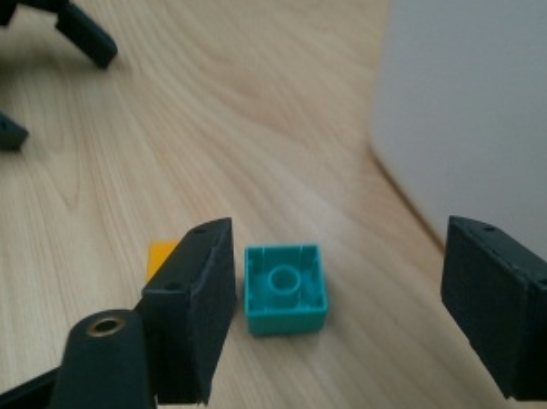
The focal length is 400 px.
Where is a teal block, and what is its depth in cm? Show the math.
Pixel: (285, 290)
Opposite edges: (282, 244), (287, 331)
Size in the image = √((287 − 282)² + (331 − 244)²) = 87 px
True size ≈ 3.6 cm
Distance = focal length × true size / size in the image = 400 × 3.6 / 87 = 16.6 cm
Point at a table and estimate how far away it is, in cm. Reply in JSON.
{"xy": [86, 209], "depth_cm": 20.3}
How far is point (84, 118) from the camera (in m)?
0.249
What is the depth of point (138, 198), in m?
0.210
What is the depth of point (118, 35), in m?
0.316
